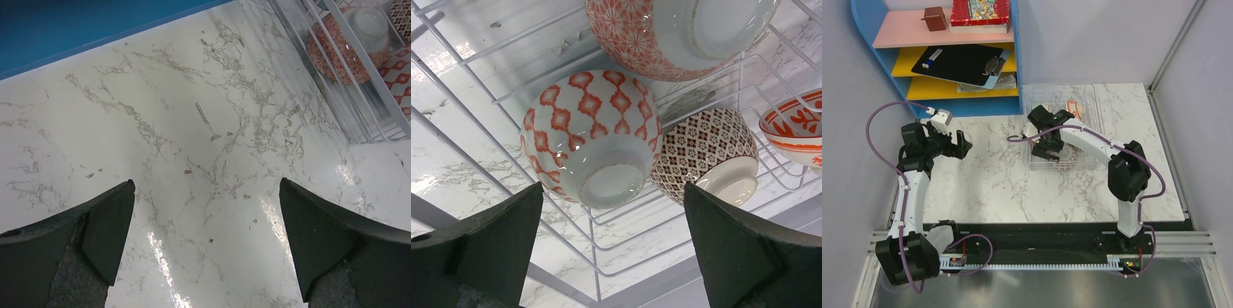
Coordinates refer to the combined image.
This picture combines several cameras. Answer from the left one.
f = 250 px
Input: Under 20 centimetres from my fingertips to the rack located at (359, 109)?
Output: no
